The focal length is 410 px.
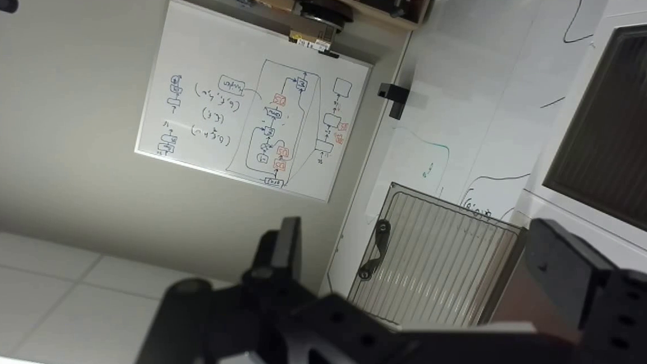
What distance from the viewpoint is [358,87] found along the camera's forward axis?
2.71 meters

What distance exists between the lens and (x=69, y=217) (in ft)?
9.45

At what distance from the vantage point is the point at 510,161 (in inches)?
46.78

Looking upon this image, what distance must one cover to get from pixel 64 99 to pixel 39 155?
43.1cm

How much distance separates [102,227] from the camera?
9.577ft

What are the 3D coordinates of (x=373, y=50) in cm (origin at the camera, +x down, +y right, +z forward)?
(-83.8, 32.2, 262.0)

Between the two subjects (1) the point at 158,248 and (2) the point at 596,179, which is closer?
(2) the point at 596,179

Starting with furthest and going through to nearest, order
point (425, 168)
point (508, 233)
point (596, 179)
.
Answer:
point (425, 168), point (508, 233), point (596, 179)

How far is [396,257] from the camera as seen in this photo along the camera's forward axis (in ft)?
1.92

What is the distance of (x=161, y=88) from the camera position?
262.8 cm

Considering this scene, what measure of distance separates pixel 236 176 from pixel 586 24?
2.27 metres

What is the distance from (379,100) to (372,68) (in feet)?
0.72

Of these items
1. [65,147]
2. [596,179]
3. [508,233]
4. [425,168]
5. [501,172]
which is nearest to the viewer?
[596,179]

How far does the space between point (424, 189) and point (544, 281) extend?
1.63 m

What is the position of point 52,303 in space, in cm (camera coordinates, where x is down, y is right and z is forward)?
(69.9, -155.5, 239.9)

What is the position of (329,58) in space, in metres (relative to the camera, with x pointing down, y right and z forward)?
(-0.789, 0.036, 2.629)

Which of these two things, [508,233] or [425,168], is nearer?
[508,233]

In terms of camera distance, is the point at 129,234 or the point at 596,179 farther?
the point at 129,234

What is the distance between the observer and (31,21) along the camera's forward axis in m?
2.45

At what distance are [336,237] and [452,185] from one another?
169.3 cm

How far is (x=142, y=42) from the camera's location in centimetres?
252.4

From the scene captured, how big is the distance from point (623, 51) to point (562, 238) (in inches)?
17.58

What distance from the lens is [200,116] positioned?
270.9 centimetres
